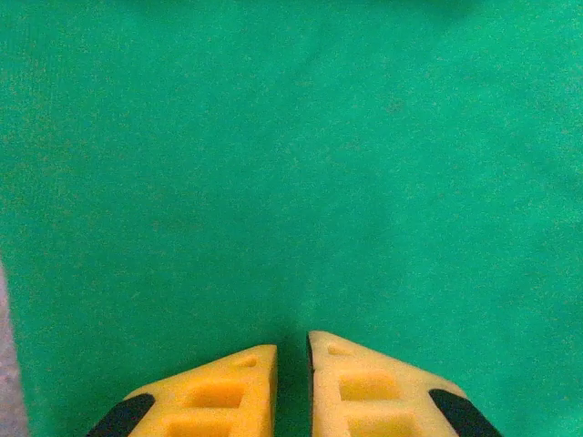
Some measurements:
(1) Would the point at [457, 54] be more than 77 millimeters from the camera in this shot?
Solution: yes
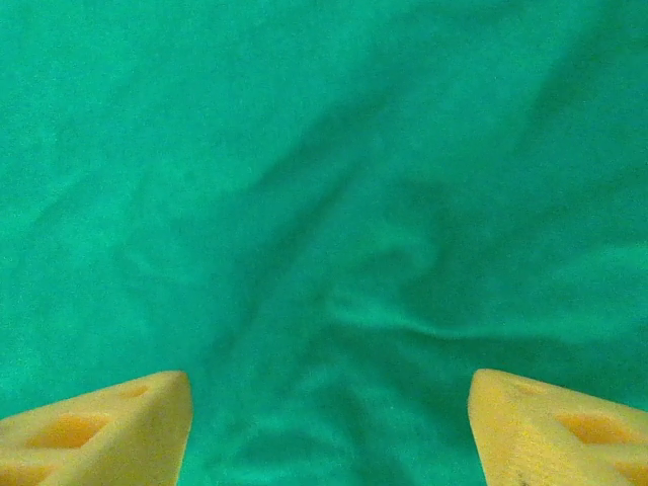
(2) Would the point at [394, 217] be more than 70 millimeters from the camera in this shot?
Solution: yes
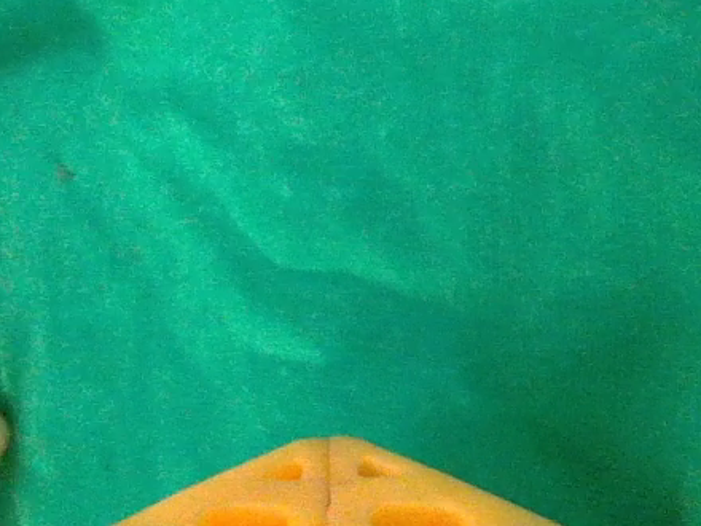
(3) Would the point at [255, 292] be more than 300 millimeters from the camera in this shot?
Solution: no
